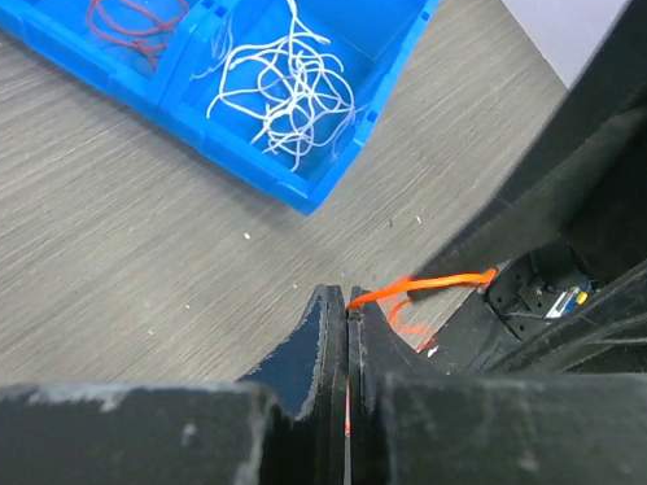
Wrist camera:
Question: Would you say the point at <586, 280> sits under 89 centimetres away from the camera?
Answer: yes

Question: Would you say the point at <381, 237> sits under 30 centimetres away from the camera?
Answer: no

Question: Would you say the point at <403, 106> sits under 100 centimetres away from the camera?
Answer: yes

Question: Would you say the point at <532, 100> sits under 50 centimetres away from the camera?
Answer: no

